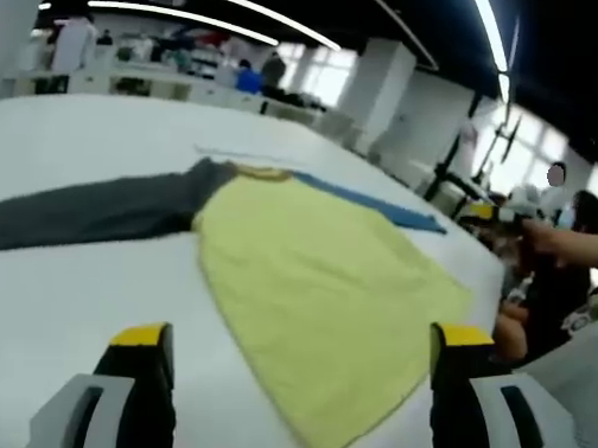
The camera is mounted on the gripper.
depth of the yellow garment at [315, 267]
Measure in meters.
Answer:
roughly 0.276 meters
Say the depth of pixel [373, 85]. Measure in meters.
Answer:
roughly 3.770 meters
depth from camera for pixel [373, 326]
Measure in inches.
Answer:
roughly 9.0 inches
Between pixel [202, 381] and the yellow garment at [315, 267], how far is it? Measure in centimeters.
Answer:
roughly 17.4 centimeters
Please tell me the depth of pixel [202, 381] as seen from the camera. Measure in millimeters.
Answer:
roughly 132 millimeters
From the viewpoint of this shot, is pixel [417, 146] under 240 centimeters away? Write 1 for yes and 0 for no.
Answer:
0
